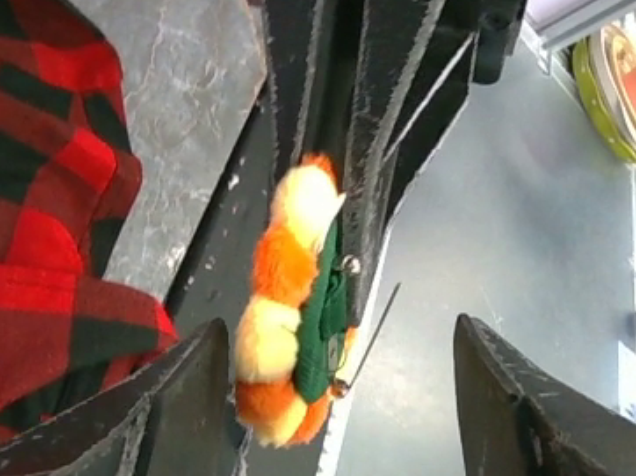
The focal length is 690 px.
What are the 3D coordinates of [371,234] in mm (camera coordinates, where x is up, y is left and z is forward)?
(1, -12, 157)

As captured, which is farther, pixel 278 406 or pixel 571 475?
pixel 278 406

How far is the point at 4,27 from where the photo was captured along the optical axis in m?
0.334

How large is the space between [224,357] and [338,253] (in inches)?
1.30

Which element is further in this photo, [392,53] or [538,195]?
[538,195]

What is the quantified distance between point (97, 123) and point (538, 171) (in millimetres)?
482

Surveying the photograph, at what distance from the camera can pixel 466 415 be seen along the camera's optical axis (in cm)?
12.5

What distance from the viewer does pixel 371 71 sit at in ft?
0.442

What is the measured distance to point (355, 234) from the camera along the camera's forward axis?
15.1 cm

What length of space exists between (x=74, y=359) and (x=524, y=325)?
412 millimetres

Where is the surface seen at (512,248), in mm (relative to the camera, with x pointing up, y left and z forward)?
(-9, -174, 611)

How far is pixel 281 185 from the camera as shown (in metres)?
0.145

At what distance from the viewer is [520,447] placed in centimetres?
8.7

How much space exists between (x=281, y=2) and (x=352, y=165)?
0.117ft

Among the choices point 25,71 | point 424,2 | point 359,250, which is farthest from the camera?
point 25,71

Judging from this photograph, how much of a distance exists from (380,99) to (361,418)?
1.036 feet

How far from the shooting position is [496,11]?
17.1 cm

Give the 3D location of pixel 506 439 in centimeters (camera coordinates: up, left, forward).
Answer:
(-2.8, -2.6, 9.4)

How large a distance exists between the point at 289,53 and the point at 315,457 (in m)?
0.292

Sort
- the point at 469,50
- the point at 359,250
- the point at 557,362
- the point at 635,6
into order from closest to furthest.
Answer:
the point at 359,250 → the point at 469,50 → the point at 557,362 → the point at 635,6

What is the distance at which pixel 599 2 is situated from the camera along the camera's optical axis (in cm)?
76.3

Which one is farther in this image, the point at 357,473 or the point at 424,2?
the point at 357,473

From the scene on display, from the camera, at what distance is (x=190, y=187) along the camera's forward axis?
0.388 meters
